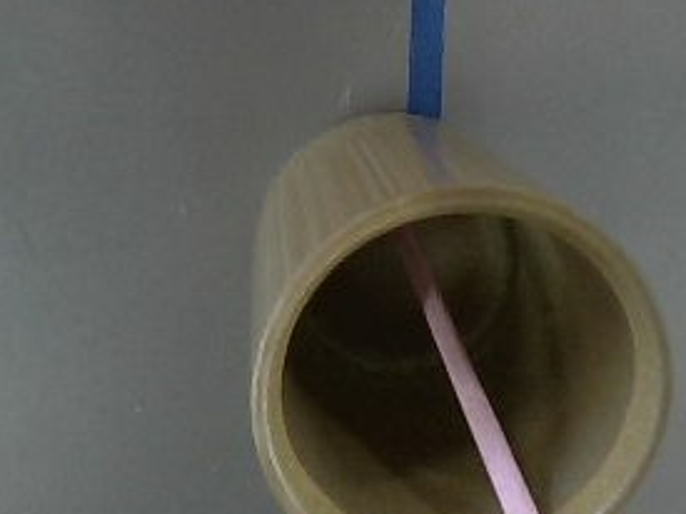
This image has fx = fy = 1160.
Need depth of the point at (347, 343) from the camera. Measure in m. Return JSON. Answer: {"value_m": 0.341}
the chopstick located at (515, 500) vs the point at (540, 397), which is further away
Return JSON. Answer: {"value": "point at (540, 397)"}
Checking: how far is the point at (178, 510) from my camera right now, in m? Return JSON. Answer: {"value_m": 0.361}
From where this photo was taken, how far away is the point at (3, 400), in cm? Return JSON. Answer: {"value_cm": 34.9}
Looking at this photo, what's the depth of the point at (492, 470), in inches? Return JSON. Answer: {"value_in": 9.5}
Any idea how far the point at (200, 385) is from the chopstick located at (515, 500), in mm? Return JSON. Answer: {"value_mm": 141}
